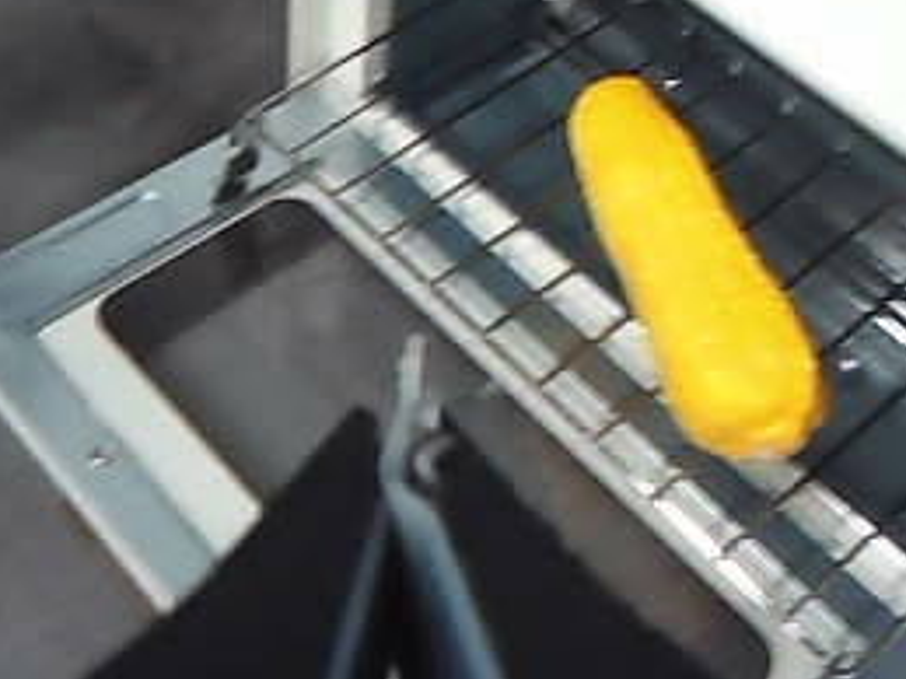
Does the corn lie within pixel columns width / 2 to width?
Yes
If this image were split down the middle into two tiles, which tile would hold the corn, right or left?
Right
